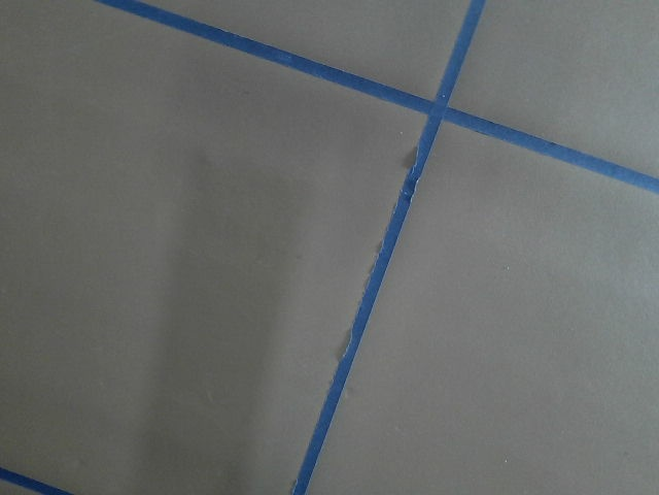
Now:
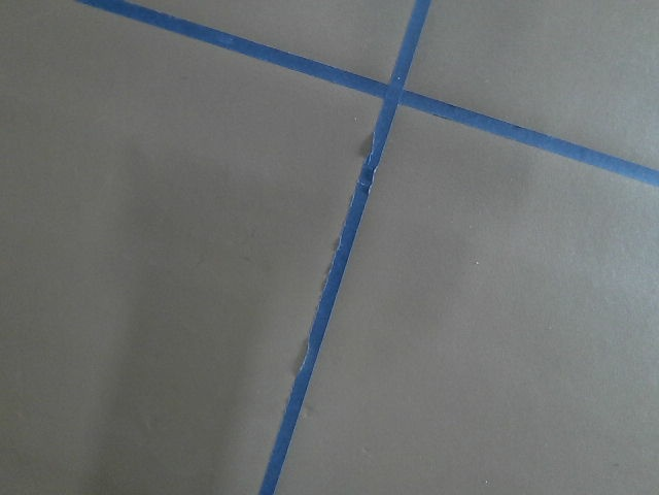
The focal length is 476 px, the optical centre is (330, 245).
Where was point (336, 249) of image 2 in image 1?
[379, 251]
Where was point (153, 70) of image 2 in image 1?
[220, 85]
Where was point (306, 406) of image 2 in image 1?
[347, 388]
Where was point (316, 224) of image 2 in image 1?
[362, 228]
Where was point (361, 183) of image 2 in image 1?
[404, 192]
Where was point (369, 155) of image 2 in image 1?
[412, 167]
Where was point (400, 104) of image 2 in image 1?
[443, 120]
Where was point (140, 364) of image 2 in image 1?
[204, 345]
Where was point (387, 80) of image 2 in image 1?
[432, 98]
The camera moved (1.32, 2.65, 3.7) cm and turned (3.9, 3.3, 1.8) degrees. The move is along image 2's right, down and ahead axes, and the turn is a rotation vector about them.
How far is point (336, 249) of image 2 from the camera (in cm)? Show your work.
Same point in image 1: (379, 251)
Lens distortion: small
Without the rotation = (379, 251) rotated by (-3.9, -3.3, -1.8) degrees = (352, 282)
Shift in y = 282 − 249 = 33 px
Pixels from centre = 282 − 245 = 37 px
Depth = (focal length × move down − pixels from centre × move ahead) ÷ shift = (476 × 2.65 − 37 × 3.7) ÷ 33 = (1261.4 − 136.9) ÷ 33 = 1124.5 ÷ 33 = 34.1 cm
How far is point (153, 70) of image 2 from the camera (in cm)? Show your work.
Same point in image 1: (220, 85)
Lens distortion: small
Without the rotation = (220, 85) rotated by (-3.9, -3.3, -1.8) degrees = (189, 122)
Shift in y = 122 − 70 = 52 px
Pixels from centre = 122 − 245 = -123 px
Depth = (focal length × move down − pixels from centre × move ahead) ÷ shift = (476 × 2.65 − (-123) × 3.7) ÷ 52 = (1261.4 − (-455.1)) ÷ 52 = 1716.5 ÷ 52 = 33.0 cm
